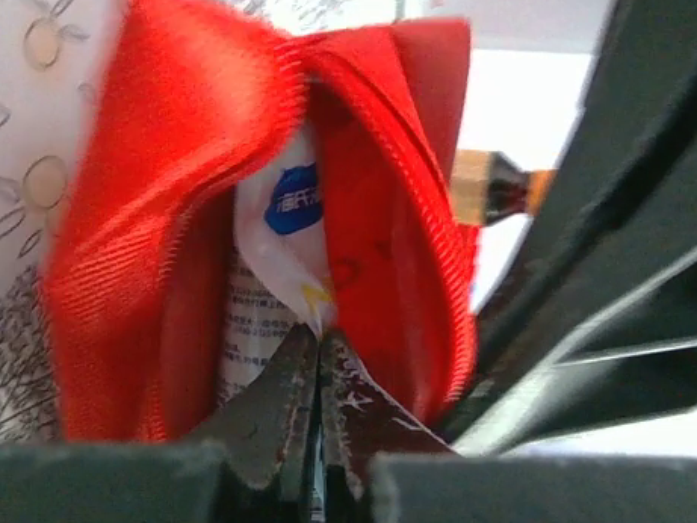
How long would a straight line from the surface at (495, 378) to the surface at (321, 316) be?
Looks like 3.7 centimetres.

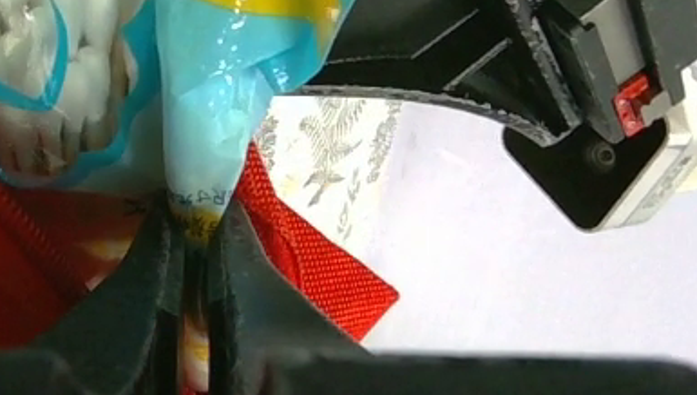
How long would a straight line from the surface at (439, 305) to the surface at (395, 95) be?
Looks like 43.3 centimetres.

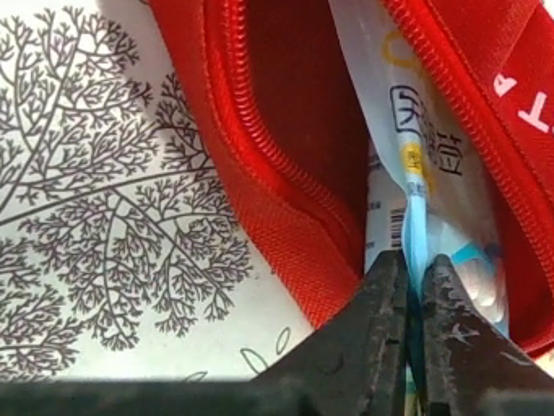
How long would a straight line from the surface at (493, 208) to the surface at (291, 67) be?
Looks like 5.5 centimetres.

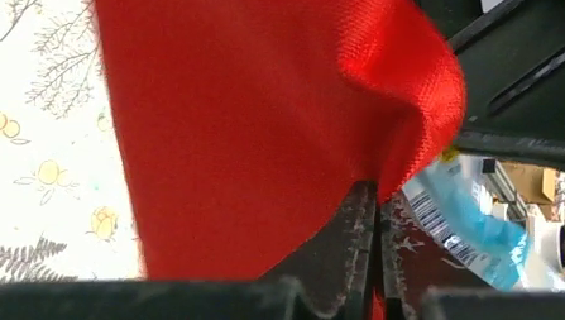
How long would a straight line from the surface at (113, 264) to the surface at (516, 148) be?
Looks like 26.4 centimetres.

